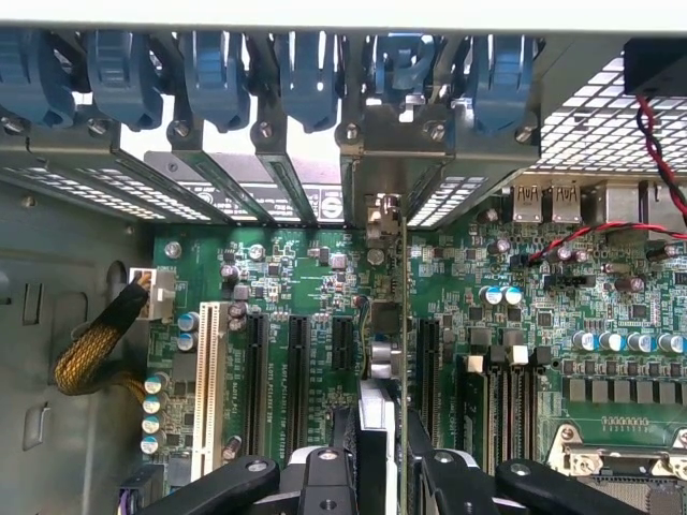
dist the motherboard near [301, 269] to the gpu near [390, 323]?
About 5.3cm
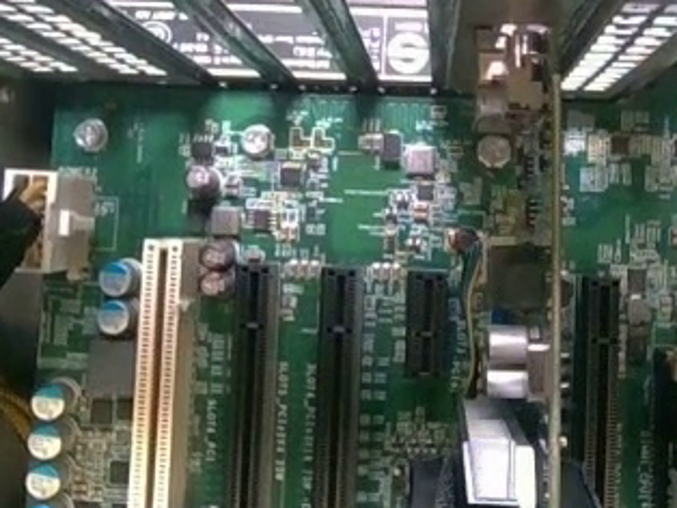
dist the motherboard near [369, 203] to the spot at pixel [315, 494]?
About 7.2cm
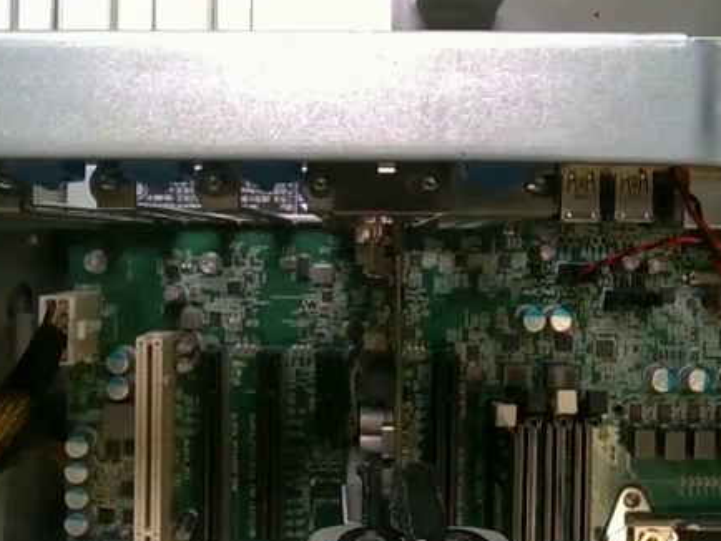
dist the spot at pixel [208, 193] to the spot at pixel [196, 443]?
About 14.0cm
